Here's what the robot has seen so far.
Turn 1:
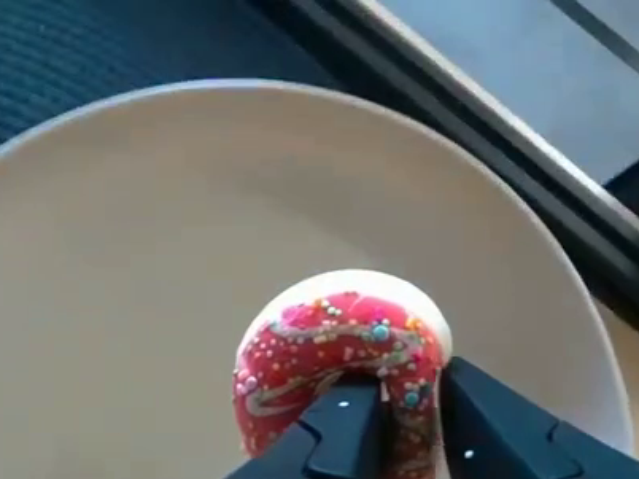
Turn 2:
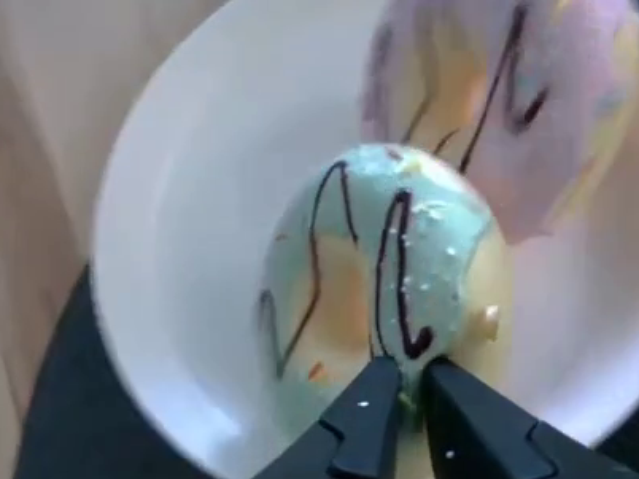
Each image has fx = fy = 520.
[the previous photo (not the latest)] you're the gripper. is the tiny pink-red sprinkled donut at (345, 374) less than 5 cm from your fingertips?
Yes
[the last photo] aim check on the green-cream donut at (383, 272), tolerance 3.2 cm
Yes
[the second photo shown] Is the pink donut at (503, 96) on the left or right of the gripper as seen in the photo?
Right
